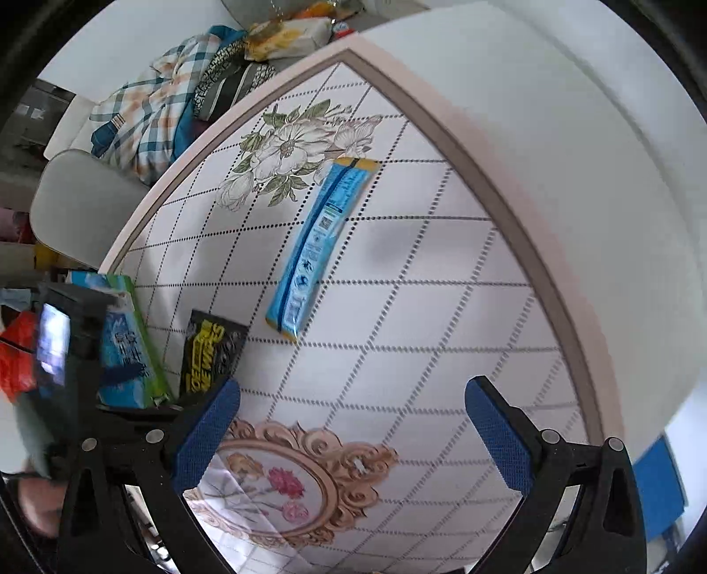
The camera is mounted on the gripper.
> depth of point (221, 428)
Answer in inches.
3.5 inches
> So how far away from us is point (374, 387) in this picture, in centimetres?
23.3 centimetres
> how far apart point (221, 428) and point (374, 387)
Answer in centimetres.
16.4 centimetres
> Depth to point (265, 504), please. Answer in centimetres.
26.3 centimetres
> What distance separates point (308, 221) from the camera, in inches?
8.9 inches
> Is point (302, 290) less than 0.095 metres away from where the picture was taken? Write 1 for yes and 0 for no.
0
